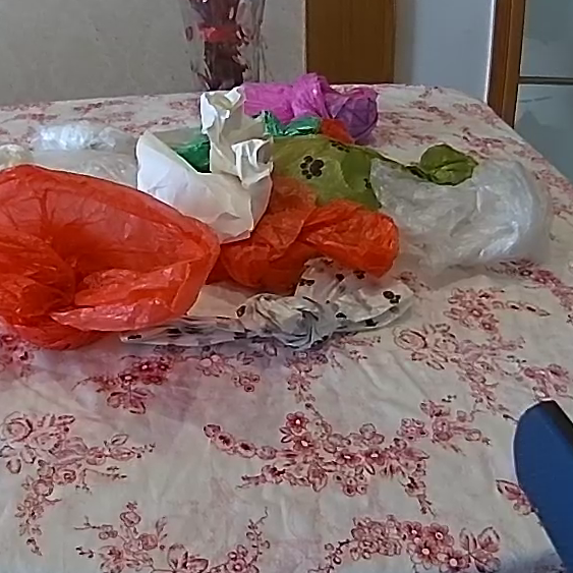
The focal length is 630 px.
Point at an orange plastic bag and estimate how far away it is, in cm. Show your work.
Location: (74, 258)
Opposite edges: (15, 332), (97, 178)
Apparent size = sqrt((97 - 15)^2 + (332 - 178)^2) = 174 px
Physical size ≈ 8.8 cm
Depth = focal length * physical size / apparent size = 630 * 8.8 / 174 = 31.9 cm
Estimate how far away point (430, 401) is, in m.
0.276
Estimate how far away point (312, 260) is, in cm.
35.4
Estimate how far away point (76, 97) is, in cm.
112.6
